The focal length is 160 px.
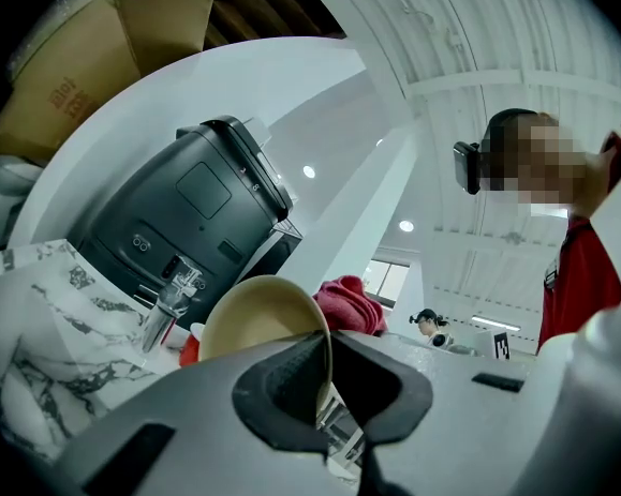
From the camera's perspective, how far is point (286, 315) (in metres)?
0.122

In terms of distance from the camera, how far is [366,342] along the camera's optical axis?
82 mm

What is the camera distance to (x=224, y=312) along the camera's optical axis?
0.120 metres

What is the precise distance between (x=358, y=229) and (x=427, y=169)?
167.3 cm

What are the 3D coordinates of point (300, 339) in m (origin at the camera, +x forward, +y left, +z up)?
(0.092, 0.007, -0.056)

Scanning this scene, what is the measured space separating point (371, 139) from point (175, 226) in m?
2.637

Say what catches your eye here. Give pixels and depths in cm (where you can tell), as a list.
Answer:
- desk (42, 334)
- bowl (259, 321): 12.5 cm

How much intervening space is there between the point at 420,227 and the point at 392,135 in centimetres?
158.6

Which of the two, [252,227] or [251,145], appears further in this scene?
[252,227]

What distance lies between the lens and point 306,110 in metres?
2.402

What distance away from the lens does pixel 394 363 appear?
5.6cm

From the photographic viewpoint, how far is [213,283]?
0.555 meters

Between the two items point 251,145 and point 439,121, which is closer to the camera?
point 251,145

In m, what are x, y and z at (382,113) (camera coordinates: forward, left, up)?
(1.689, -0.929, 1.832)

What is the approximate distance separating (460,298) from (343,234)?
3903 millimetres

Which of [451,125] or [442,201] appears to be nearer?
[451,125]

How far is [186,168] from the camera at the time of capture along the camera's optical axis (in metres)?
0.407

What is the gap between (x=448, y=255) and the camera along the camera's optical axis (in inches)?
84.60
